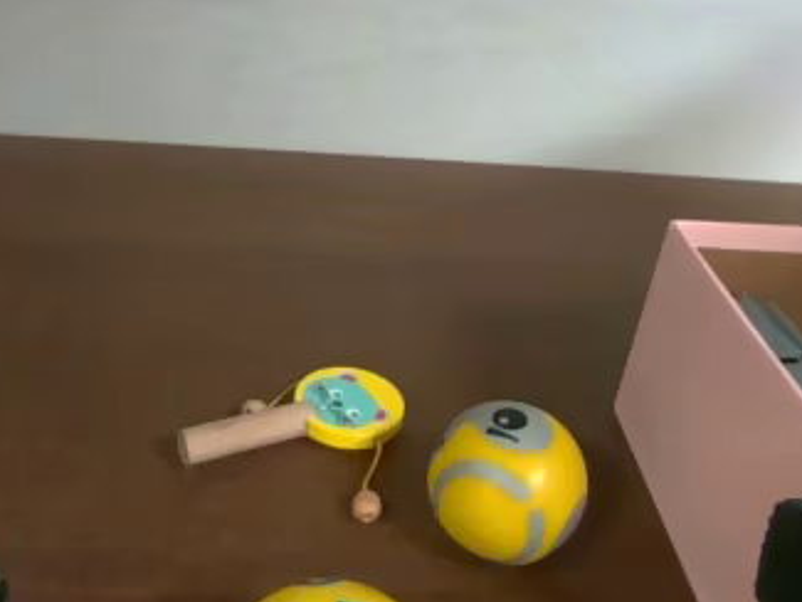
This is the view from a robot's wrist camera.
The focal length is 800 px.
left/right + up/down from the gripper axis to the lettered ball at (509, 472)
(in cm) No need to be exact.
right 4 cm / down 11 cm
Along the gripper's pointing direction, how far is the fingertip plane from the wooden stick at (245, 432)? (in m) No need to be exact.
0.20 m
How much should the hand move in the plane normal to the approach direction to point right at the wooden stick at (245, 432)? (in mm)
left 58 mm / down 136 mm
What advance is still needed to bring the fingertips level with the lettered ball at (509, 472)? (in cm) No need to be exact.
14 cm
